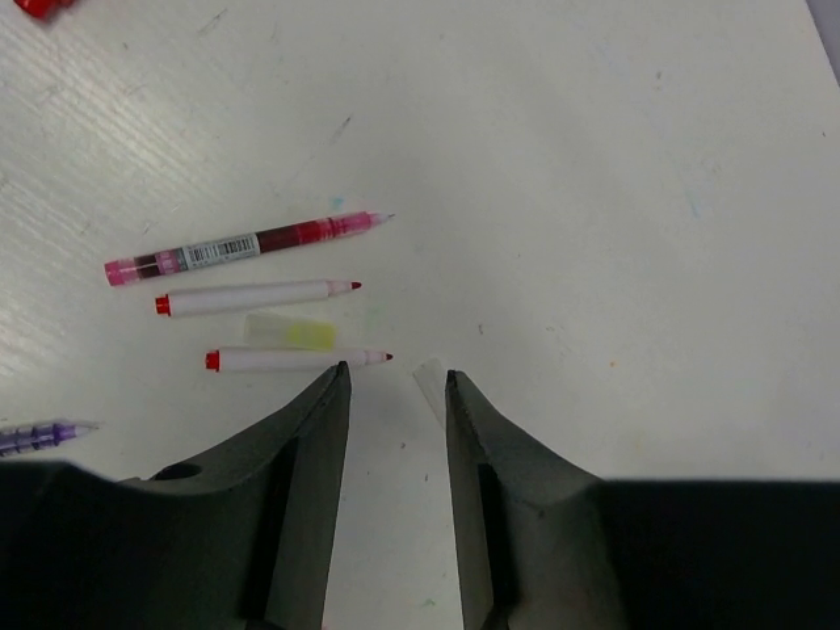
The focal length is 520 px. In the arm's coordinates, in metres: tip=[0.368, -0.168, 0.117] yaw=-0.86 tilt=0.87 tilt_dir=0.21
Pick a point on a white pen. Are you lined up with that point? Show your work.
White pen: at (246, 295)
Where the gripper would land, going straight down: (297, 326)
Gap right in the picture ~ -0.022 m
Gap up in the picture ~ 0.015 m
Picture right, in the arm's axes = (cos(yaw), sin(yaw)) = (cos(-0.86), sin(-0.86)) = (0.652, -0.758)
Picture up, in the arm's axes = (-sin(yaw), cos(yaw)) = (0.758, 0.652)
Move = gap right * picture right + gap up * picture up = -0.022 * (0.652, -0.758) + 0.015 * (0.758, 0.652) = (-0.003, 0.026) m
New position = tip + move = (0.368, -0.168) + (-0.003, 0.026) = (0.365, -0.142) m
Distance to move = sqrt((-0.003)**2 + 0.026**2) = 0.026 m
Lined up (within 0.02 m)? 0.026 >= 0.02, so no
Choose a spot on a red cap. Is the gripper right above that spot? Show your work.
Red cap: at (211, 361)
Where the gripper would land, going straight down: (297, 326)
Gap right in the picture ~ -0.038 m
Gap up in the picture ~ -0.012 m
Picture right, in the arm's axes = (cos(yaw), sin(yaw)) = (cos(-0.86), sin(-0.86)) = (0.652, -0.758)
Picture up, in the arm's axes = (-sin(yaw), cos(yaw)) = (0.758, 0.652)
Move = gap right * picture right + gap up * picture up = -0.038 * (0.652, -0.758) + (-0.012) * (0.758, 0.652) = (-0.034, 0.021) m
New position = tip + move = (0.368, -0.168) + (-0.034, 0.021) = (0.334, -0.147) m
Distance to move = sqrt((-0.034)**2 + 0.021**2) = 0.040 m
Lined up (within 0.02 m)? 0.040 >= 0.02, so no
